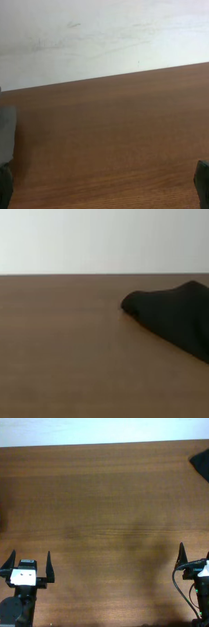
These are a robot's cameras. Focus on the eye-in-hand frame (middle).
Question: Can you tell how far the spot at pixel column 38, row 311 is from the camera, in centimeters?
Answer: 52.9 cm

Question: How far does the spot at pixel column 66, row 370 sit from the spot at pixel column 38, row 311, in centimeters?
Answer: 12.4 cm

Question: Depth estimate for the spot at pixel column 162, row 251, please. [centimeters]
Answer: 63.5 cm

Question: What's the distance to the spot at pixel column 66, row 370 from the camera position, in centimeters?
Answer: 42.7 cm

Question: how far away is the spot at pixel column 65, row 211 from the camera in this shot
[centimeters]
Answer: 59.1 cm

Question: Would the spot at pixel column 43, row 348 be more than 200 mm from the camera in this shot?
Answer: Yes

